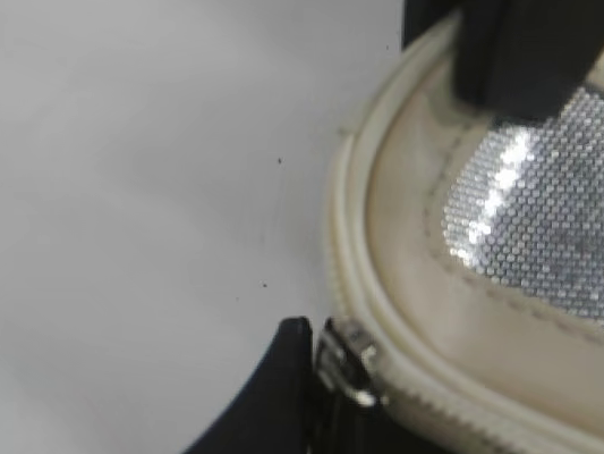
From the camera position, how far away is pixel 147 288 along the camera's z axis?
24.1 cm

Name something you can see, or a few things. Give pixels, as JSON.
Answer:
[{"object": "cream zipper track", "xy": [348, 237]}]

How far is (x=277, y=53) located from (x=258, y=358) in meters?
0.15

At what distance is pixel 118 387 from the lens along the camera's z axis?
22.8cm

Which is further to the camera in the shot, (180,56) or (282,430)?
(180,56)

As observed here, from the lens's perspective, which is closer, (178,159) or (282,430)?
(282,430)

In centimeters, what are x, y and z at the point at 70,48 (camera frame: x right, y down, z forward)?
(-12.4, -9.6, 29.8)

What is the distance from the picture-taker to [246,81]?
27.1 cm

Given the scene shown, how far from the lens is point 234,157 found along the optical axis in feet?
0.84

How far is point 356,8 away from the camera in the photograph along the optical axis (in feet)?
0.91

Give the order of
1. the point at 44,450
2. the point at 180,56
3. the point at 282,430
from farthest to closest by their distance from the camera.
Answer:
1. the point at 180,56
2. the point at 44,450
3. the point at 282,430

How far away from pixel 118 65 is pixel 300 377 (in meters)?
0.24

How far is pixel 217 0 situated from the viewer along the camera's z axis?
0.29 m

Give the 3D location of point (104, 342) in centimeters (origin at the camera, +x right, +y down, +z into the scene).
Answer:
(-8.2, 4.8, 23.5)

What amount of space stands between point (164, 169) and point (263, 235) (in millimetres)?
60

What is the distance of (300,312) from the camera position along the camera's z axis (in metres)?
0.23

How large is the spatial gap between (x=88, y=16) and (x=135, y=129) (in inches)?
3.26

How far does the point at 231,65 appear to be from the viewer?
27.6 cm
